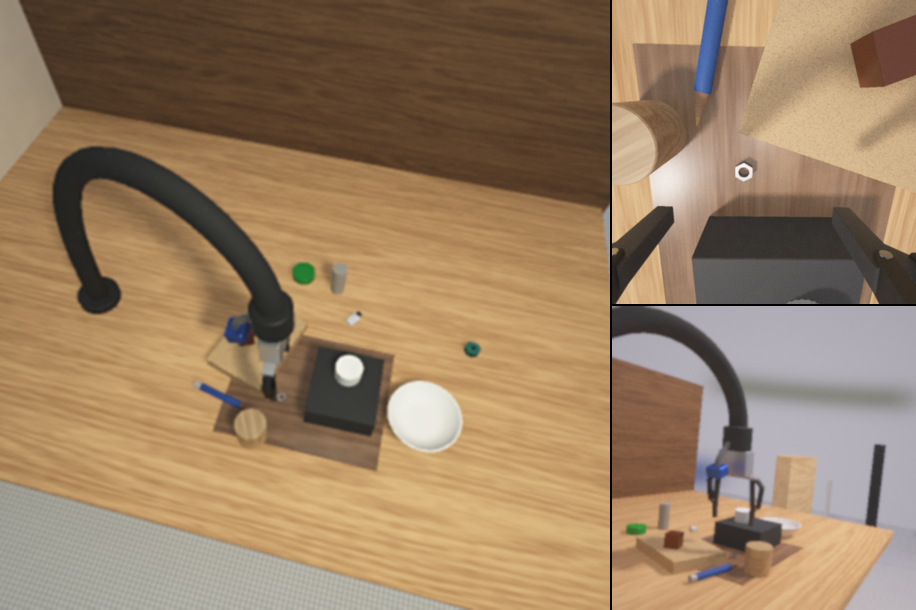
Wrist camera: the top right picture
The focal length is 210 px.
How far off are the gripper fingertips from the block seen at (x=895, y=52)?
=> Approximately 12.8 centimetres
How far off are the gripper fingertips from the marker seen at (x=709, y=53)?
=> Approximately 12.8 centimetres
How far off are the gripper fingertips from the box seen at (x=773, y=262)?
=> Approximately 6.8 centimetres
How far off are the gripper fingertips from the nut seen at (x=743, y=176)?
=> Approximately 8.4 centimetres
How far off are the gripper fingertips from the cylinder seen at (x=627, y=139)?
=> Approximately 9.8 centimetres
